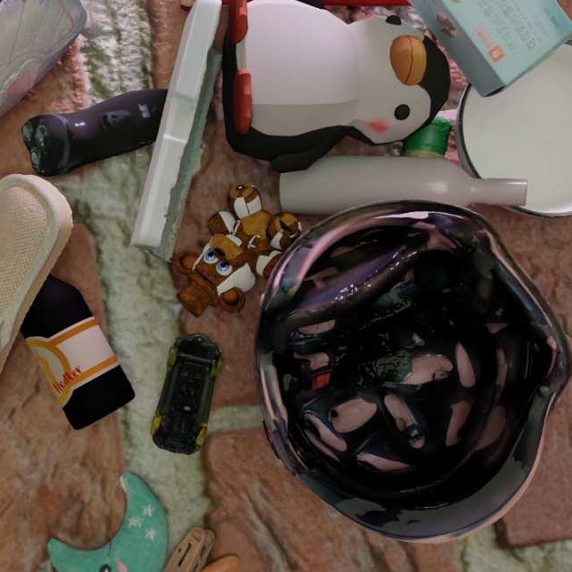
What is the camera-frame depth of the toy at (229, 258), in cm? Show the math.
Opposite edges: (281, 212), (195, 316)
True size parallel to the image plane ≈ 11.5 cm
Size in the image = √((281 − 195)² + (316 − 212)²) = 135 px
Focal length ≈ 810 px
Depth = focal length × true size ÷ size in the image = 810 × 11.5 ÷ 135 = 69.0 cm
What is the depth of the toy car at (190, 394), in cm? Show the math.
Opposite edges: (200, 333), (173, 453)
True size parallel to the image plane ≈ 10.5 cm
Size in the image = √((200 − 173)² + (453 − 333)²) = 123 px
Depth = focal length × true size ÷ size in the image = 810 × 10.5 ÷ 123 = 69.1 cm
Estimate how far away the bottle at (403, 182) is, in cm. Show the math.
Opposite edges: (279, 185), (526, 185)
True size parallel to the image plane ≈ 20.5 cm
Size in the image = 526 − 279 = 247 px
Depth = focal length × true size ÷ size in the image = 810 × 20.5 ÷ 247 = 67.2 cm
